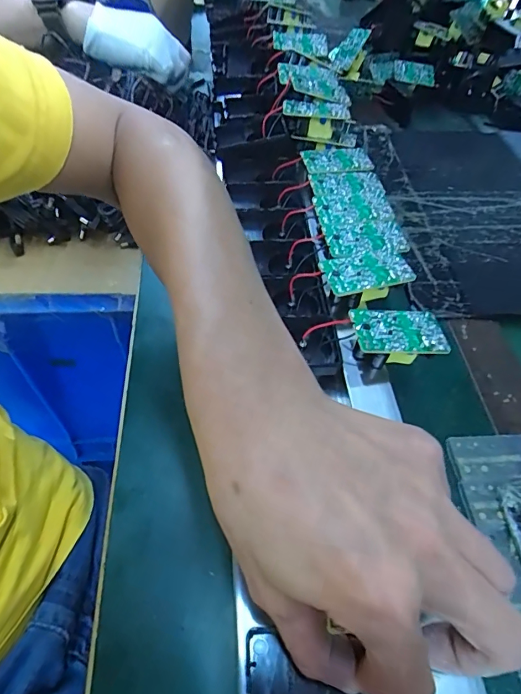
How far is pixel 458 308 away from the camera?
1.383 ft

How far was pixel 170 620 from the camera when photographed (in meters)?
0.270

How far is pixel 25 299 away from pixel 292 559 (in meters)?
0.405

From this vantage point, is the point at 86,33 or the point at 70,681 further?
the point at 86,33

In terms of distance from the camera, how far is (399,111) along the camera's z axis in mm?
669

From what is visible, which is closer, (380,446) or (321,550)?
(321,550)

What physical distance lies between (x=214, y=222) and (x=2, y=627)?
1.112 feet

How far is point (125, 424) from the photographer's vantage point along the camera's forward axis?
1.161 feet

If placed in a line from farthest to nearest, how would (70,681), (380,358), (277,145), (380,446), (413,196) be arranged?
1. (413,196)
2. (277,145)
3. (70,681)
4. (380,358)
5. (380,446)

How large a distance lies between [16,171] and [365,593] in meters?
0.270

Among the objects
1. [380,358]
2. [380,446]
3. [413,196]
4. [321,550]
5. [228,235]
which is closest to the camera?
[321,550]

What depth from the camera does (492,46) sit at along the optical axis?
66.5 cm

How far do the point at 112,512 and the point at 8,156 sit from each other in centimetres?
23.0

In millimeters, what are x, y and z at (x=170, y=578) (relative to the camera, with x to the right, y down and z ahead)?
(-58, 150, 283)

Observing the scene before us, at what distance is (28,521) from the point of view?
0.370 metres

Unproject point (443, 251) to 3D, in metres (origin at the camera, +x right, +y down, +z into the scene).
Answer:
(0.194, -0.101, 0.469)

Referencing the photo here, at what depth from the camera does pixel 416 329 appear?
30.0 cm

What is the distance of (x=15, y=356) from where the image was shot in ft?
1.688

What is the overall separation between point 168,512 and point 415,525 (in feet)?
0.682

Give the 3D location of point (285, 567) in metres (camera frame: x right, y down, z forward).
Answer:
(0.009, 0.079, 0.155)

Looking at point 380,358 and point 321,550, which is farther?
point 380,358

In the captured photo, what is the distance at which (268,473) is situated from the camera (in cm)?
16.3

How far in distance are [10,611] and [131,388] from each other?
0.632 feet
